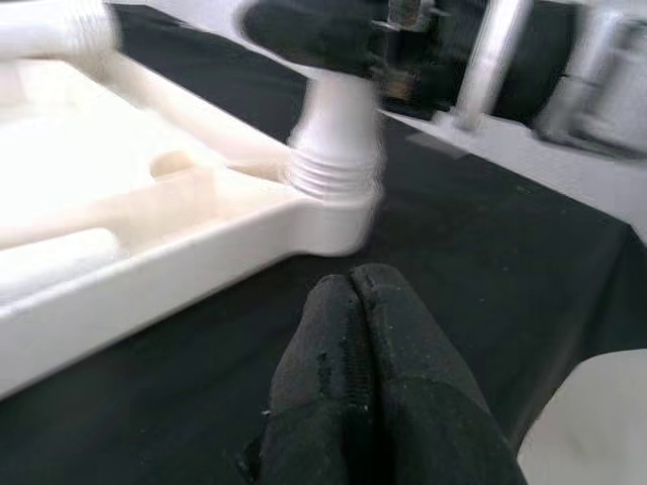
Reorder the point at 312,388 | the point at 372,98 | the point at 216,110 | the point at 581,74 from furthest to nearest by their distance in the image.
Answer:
the point at 216,110 > the point at 372,98 > the point at 581,74 > the point at 312,388

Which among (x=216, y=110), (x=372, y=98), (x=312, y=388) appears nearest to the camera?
(x=312, y=388)

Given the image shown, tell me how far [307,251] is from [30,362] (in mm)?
136

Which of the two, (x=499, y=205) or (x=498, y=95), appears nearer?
(x=498, y=95)

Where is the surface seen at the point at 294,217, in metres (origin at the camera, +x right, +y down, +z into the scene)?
(-0.017, -0.013, 0.212)

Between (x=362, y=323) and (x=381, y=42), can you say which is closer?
(x=362, y=323)

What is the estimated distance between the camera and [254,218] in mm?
191

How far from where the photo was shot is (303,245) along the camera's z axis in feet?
0.76

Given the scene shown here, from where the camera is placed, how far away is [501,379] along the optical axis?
204mm

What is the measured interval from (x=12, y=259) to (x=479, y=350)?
0.694ft

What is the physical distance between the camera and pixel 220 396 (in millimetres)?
168

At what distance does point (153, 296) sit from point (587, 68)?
0.634 feet

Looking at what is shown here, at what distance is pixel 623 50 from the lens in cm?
14.3

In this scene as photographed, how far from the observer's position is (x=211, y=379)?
0.17 meters

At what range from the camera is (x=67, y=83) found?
1.068 ft

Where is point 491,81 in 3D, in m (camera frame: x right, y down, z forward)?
(0.064, -0.064, 0.159)

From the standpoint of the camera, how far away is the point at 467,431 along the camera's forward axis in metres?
0.06

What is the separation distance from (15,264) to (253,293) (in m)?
0.10

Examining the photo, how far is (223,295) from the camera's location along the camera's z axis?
212mm

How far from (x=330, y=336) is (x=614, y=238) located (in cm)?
35.7

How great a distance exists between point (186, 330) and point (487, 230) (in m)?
0.23

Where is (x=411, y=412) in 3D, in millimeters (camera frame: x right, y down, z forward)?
(12, 24, 58)

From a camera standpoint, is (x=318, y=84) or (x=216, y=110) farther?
(x=216, y=110)
